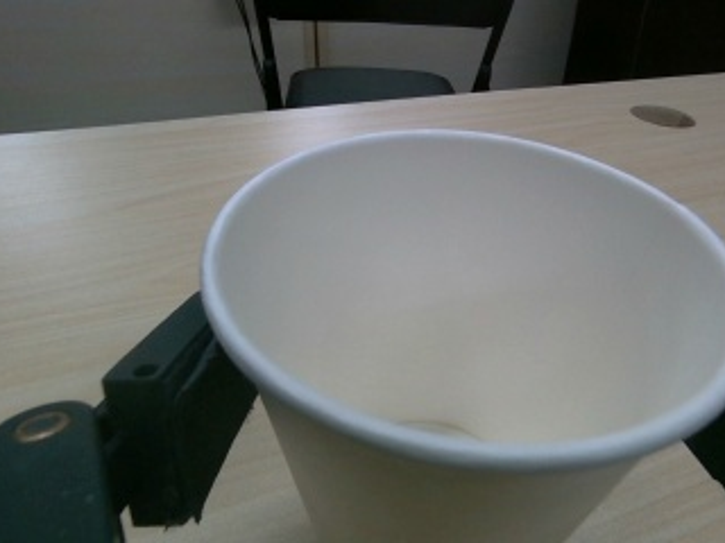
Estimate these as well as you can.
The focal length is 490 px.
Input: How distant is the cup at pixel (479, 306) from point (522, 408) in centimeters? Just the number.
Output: 2.6
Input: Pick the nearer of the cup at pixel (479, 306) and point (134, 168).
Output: cup at pixel (479, 306)
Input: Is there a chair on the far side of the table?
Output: Yes, there is.
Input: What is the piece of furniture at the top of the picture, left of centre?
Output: A dark chair.
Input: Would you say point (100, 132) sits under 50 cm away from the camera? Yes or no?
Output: yes
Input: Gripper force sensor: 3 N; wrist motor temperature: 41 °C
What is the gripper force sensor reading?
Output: The gripper force sensor reads 3 N.
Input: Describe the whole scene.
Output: A white paper cup is held between the dark jaws of a gripper above a light wood-grain table. Behind the table there is a dark chair in front of a pale wall. The table top has a round inset near its far right side.
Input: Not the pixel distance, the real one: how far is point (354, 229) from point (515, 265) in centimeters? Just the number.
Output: 3.3
